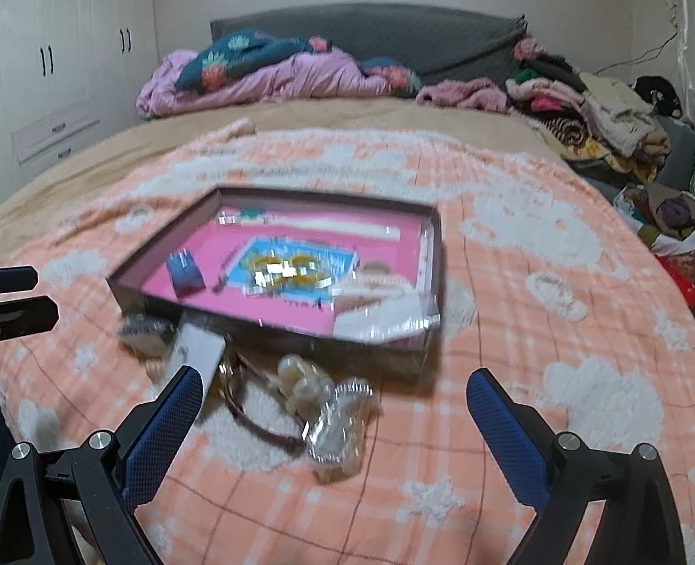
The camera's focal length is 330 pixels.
> From where this photo was taken, how far away is point (239,112)? Measure in mm.
1197 mm.
> From where this photo was taken, how far away is point (535,393)? Measure in mm.
213 mm.
> From where this photo was taken, how far away is point (240,396)? Measure in mm.
227 mm.
> From where this photo was taken, how far away is point (152,159)? Measure in mm.
730 mm.
> From where this photo was taken, how far away is point (63,203)? Measure in mm.
559 mm.
